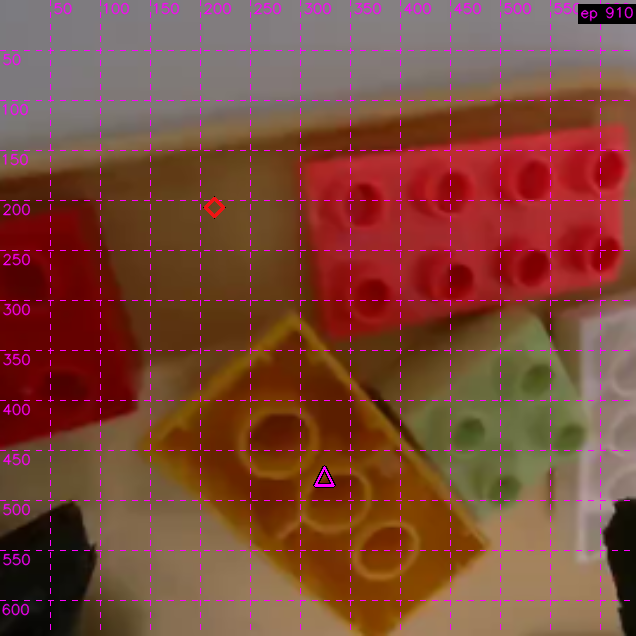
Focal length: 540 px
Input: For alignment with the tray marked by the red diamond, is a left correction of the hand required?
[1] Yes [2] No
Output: 1
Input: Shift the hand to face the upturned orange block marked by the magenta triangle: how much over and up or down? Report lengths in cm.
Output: Left: 0.5 cm and up: 0.9 cm.
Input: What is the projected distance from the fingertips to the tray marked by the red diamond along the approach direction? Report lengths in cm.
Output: 2.8 cm.
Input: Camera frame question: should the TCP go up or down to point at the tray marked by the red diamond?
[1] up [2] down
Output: 1
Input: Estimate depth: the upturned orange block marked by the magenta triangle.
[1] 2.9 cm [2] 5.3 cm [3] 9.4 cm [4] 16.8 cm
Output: 3
